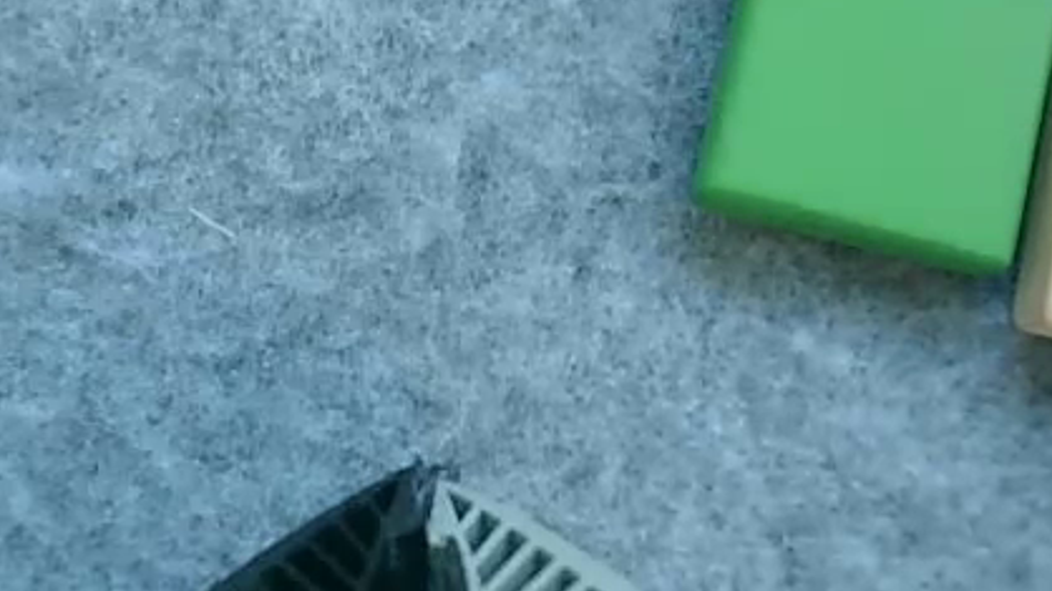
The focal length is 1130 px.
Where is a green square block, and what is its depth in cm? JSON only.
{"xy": [884, 79], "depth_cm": 12.6}
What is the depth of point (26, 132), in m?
0.14
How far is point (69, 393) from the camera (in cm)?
13.4
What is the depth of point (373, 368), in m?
0.13
